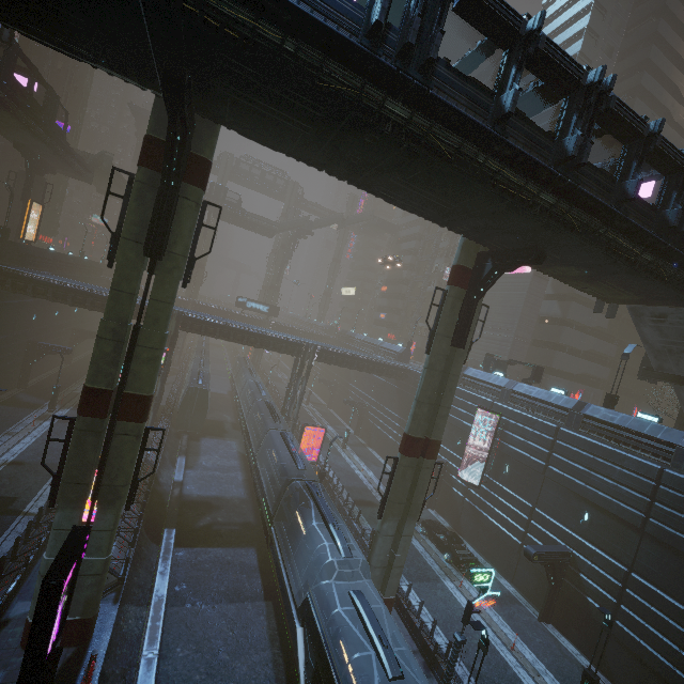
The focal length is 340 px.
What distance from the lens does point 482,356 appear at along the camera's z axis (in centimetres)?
4653

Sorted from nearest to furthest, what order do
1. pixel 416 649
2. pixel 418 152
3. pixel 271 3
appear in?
pixel 271 3 → pixel 418 152 → pixel 416 649

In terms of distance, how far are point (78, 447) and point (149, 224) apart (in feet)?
27.4

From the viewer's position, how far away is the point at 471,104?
9.70 metres

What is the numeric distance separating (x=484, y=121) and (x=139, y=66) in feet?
32.6

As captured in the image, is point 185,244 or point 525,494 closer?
point 185,244

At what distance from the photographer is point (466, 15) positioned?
9203 mm

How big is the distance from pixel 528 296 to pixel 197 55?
4350 cm

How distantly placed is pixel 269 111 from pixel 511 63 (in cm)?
710

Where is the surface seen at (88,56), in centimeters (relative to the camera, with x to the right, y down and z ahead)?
(-725, -817, 977)

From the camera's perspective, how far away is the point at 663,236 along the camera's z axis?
42.4 feet

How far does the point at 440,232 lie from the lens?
61.9m

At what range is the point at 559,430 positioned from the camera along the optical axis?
2398 cm

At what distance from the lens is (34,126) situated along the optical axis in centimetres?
2777

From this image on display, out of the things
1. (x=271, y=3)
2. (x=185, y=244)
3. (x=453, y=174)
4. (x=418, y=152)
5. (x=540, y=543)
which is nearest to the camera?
(x=271, y=3)

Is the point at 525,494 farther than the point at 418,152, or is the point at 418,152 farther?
the point at 525,494

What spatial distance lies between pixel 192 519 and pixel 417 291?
5521 centimetres

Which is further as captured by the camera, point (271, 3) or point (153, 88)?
point (153, 88)

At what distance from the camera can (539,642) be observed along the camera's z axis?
65.4 feet

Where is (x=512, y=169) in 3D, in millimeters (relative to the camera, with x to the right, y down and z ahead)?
(5296, -5362, 10625)

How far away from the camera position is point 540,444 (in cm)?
2500

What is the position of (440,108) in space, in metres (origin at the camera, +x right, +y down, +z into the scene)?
(2.63, -6.21, 9.09)

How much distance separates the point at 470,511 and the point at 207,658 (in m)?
21.9
